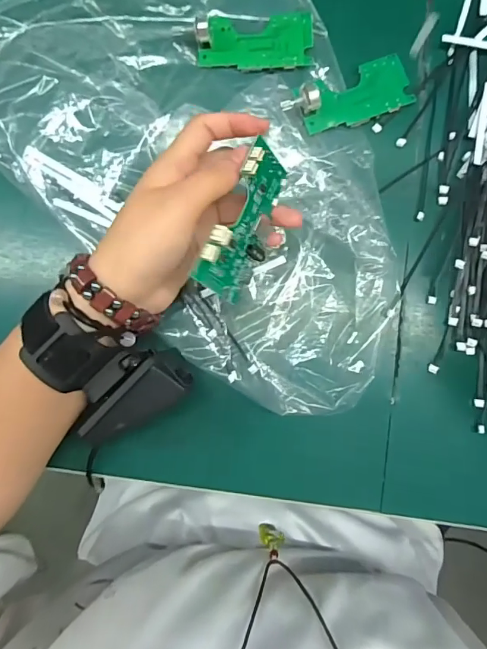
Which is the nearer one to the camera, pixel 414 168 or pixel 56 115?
pixel 56 115

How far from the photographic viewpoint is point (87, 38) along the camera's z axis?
307 millimetres

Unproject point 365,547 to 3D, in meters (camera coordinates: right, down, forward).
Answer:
(0.109, 0.196, 0.413)

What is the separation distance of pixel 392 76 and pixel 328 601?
34.8 centimetres

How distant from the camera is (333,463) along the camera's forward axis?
32.1cm

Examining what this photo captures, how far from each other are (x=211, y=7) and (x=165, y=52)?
0.050 m

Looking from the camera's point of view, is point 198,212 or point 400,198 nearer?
point 198,212

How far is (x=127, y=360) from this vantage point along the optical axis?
256 mm

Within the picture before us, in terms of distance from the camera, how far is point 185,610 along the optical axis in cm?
24.1

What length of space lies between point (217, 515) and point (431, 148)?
0.354 meters

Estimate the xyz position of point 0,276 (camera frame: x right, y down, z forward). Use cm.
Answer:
(-17.2, -3.5, 31.8)

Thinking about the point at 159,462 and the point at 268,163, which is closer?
the point at 268,163

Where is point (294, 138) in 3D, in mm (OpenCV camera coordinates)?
(37, -136, 310)

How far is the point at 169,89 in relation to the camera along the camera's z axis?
0.311 metres

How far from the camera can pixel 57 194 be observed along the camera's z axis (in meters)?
0.310

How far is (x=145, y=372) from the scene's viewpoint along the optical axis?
9.76 inches

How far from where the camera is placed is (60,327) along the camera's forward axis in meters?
0.230

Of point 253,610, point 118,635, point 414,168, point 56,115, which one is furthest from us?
point 414,168

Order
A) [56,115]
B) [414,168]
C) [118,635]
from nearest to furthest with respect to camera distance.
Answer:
[118,635]
[56,115]
[414,168]

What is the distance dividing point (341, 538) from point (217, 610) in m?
0.195

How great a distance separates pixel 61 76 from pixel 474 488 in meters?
0.401

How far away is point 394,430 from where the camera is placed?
0.314 metres

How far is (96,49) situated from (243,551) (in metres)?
0.361
